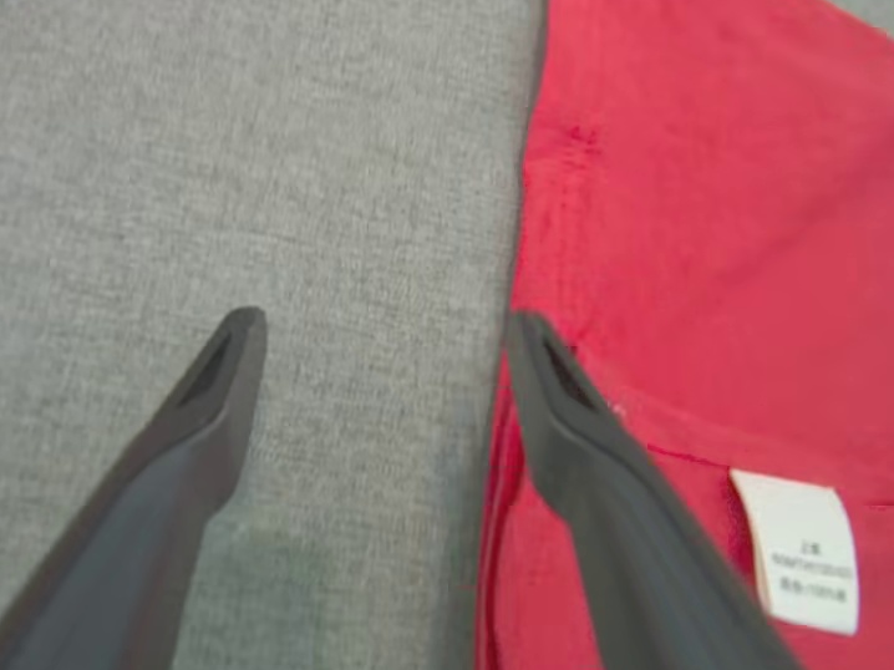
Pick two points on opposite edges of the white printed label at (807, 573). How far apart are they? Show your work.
Real size ≈ 3.2 cm
Opposite edges: (785, 480), (820, 628)
Apparent size = √((820 - 785)² + (628 - 480)²) = 152 px
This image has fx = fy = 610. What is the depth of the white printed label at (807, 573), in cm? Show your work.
Depth = focal length · real size / apparent size = 610 · 3.2 / 152 = 12.8 cm
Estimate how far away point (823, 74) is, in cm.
19.3
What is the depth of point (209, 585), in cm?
11.5
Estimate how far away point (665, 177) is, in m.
0.17
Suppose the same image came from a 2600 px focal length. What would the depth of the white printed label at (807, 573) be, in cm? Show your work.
Depth = focal length · real size / apparent size = 2600 · 3.2 / 152 = 54.7 cm
